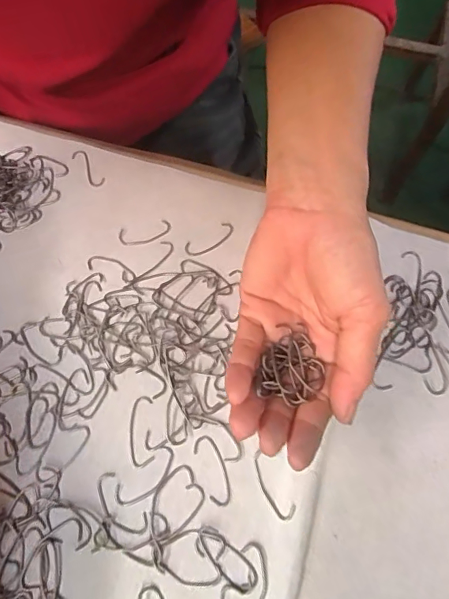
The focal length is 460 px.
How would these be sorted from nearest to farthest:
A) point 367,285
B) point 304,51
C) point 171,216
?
point 367,285
point 304,51
point 171,216

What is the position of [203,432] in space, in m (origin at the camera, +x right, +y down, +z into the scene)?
(-0.013, 0.074, 0.279)

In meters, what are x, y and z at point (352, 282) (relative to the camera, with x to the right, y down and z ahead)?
(0.061, -0.010, 0.220)

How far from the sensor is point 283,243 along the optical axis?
0.770 feet

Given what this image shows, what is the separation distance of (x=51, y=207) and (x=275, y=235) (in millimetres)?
181

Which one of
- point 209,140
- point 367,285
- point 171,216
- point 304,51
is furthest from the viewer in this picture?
point 209,140

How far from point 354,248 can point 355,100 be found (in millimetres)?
94

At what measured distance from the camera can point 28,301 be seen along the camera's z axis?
0.996 feet

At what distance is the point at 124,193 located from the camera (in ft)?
1.07

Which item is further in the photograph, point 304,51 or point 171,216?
point 171,216

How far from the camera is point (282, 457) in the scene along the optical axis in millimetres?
274

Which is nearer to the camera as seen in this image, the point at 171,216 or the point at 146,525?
the point at 146,525

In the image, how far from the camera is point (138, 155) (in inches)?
13.31

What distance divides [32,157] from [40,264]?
9.1cm

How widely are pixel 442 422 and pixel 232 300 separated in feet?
0.47

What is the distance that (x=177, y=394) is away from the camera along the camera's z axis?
284 millimetres

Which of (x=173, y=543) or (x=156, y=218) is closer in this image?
(x=173, y=543)

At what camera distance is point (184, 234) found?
31.8 centimetres

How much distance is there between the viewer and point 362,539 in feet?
0.86

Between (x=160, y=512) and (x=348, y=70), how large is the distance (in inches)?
10.66

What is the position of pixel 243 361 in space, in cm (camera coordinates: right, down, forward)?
(0.9, 2.9, 23.6)

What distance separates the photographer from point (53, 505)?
26.7cm
